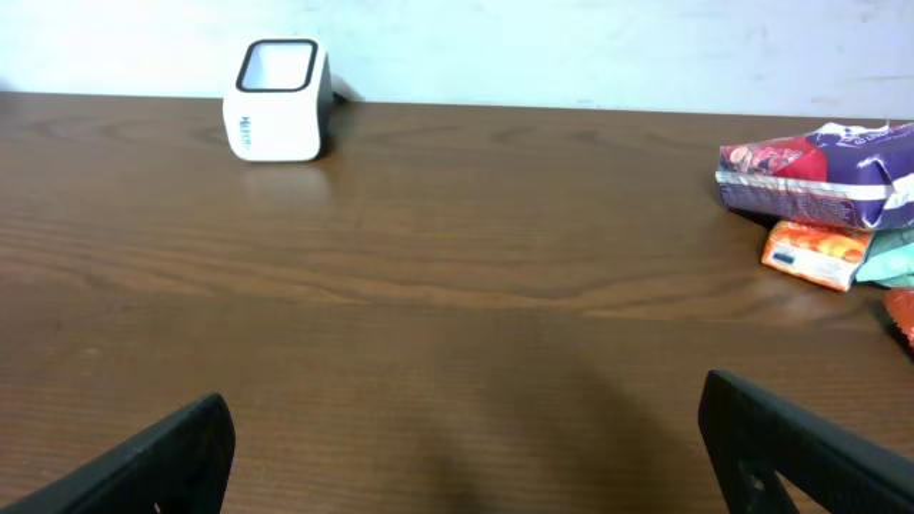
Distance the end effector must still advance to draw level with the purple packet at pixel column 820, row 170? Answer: The gripper's remaining advance to be level with the purple packet at pixel column 820, row 170 is 23.0 cm.
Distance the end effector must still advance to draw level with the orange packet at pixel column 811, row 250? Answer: The gripper's remaining advance to be level with the orange packet at pixel column 811, row 250 is 21.8 cm.
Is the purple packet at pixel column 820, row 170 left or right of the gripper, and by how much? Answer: Laterally, the purple packet at pixel column 820, row 170 lies away from the gripper tips by 24.2 cm to the right.
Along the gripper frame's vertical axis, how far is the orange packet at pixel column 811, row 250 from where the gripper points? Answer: The up/down offset of the orange packet at pixel column 811, row 250 from the tool axis, in the gripper's frame, is 5.7 cm down.
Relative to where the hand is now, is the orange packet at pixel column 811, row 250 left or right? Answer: Compared with the jaws, the orange packet at pixel column 811, row 250 is off to the right.
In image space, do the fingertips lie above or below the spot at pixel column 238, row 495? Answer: In the picture, the fingertips are above the spot at pixel column 238, row 495.
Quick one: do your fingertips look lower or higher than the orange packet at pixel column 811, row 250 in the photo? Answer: The fingertips are lower in the photo.
